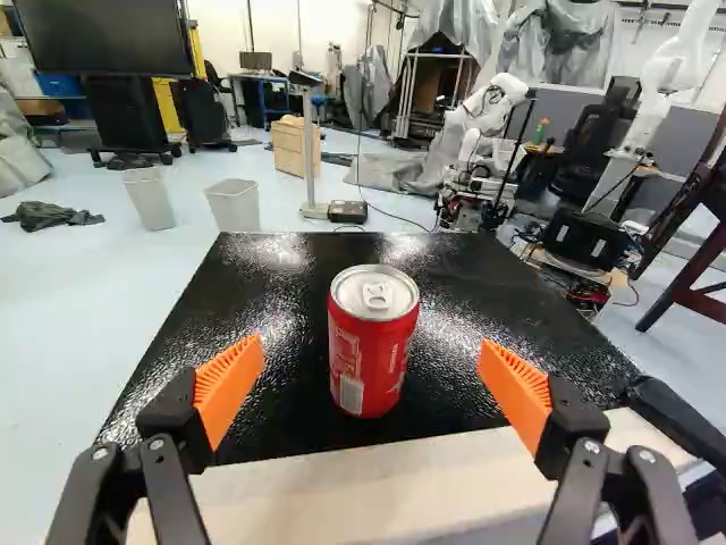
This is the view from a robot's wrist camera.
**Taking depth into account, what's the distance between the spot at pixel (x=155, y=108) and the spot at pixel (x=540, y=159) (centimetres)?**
416.4 cm

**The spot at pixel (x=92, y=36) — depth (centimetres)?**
238.2 cm

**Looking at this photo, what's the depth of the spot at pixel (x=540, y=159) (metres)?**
2.304 m

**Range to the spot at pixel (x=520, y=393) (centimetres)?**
13.3 cm

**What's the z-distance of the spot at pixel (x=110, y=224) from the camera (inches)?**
80.3 in

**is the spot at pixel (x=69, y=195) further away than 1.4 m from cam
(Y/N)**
Y

